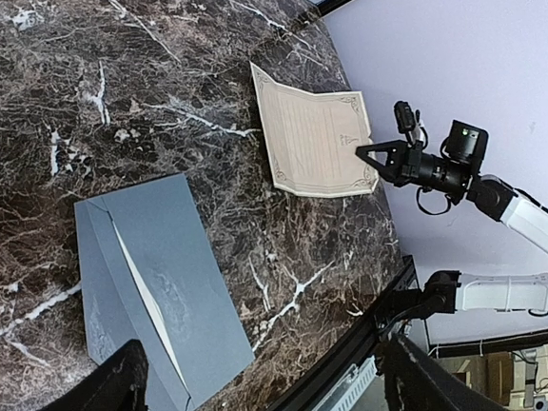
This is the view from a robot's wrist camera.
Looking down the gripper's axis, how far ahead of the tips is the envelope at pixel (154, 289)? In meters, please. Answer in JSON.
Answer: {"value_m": 0.144}
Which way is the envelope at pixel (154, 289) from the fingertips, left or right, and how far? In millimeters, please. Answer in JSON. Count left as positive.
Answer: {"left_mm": 96}
